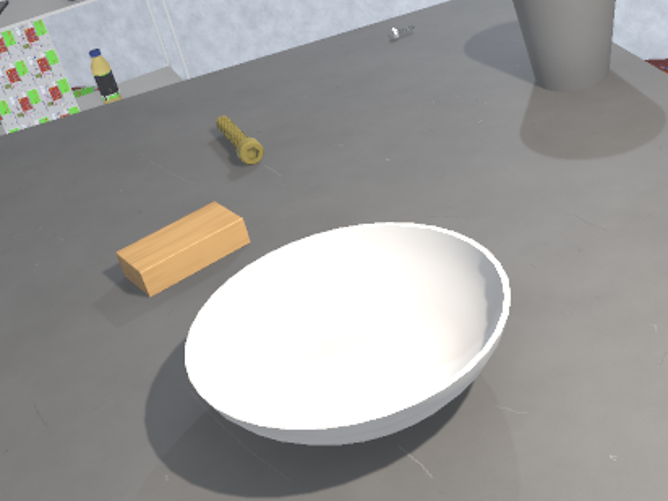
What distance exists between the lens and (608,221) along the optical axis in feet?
1.80

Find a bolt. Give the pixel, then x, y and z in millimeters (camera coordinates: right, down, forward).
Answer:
(244, 145), at (-65, -77, 704)

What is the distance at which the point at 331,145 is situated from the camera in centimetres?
71.3

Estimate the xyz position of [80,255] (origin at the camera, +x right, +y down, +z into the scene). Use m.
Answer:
(-0.171, 0.003, 0.656)

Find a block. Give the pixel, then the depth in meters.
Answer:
(182, 248), 0.593 meters

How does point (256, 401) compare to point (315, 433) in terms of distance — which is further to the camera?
point (256, 401)

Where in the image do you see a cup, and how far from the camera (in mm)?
(568, 18), 662 mm

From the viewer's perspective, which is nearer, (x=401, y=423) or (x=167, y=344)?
(x=401, y=423)

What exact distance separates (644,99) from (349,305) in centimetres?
28.7

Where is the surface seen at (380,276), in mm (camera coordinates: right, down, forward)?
(25, 14, 522)

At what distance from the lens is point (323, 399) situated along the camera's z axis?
46.8 centimetres

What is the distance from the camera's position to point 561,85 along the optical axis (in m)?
0.70

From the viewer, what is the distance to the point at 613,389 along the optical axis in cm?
43.3

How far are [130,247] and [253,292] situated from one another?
13.0 centimetres

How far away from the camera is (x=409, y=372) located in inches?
18.51

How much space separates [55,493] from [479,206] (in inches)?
11.62

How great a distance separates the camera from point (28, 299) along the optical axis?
622 millimetres

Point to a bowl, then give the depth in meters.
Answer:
(349, 333), 0.508 meters

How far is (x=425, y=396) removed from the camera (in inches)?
15.66

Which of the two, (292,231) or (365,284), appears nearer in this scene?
(365,284)

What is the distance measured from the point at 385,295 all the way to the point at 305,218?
0.425 ft
